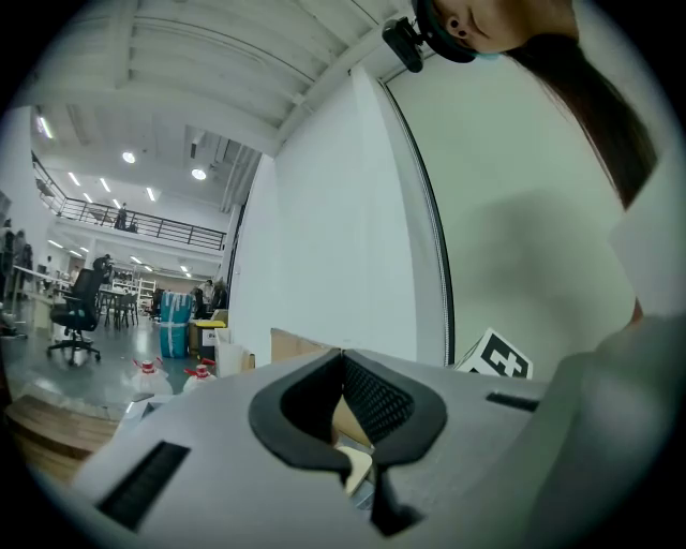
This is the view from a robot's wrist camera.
The spot at (367,201) is how far from the spot at (311,213)? (Unit: metres) A rough figure will do. Answer in a sentence.

They're about 0.3 m apart.

Nearer to camera: the spot at (367,201), or the spot at (311,213)? Answer in a sentence.

The nearer one is the spot at (367,201).

What's the z-distance of the spot at (198,248) from the camera? (Unit: metres) A rough figure will do. Tell me briefly.

4.9 m or so.

I'd like the distance from the camera to the spot at (237,340). (Unit: metres) A rough figure will do. Tell me briefly.

Estimated at 1.5 m.

Is it the spot at (209,256) or the spot at (366,296) that's closer to the camera? Answer in a sentence.

The spot at (366,296) is closer to the camera.

Estimate the distance from the camera to the spot at (224,181). (Unit: metres) A rough figure will do. Tell me briefly.

4.7 m from the camera.

